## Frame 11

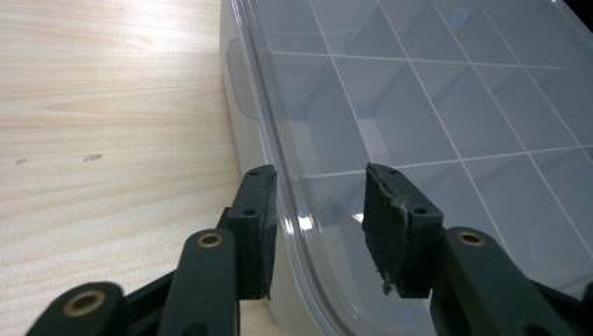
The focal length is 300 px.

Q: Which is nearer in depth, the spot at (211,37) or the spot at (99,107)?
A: spot at (99,107)
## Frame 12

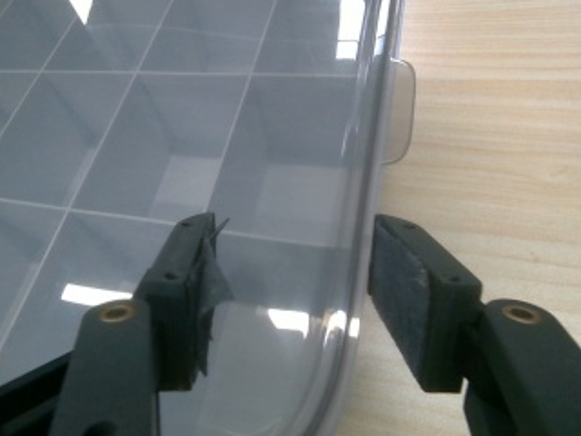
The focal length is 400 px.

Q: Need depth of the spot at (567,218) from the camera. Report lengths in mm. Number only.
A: 199
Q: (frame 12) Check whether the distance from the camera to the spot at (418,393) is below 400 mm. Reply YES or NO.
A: YES
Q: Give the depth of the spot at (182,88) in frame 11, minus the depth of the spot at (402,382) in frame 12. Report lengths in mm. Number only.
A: 42
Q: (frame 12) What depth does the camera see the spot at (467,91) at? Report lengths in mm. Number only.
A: 241
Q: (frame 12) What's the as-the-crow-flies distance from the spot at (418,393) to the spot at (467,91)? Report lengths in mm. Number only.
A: 172
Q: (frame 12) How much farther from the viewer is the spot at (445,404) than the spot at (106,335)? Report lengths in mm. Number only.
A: 108
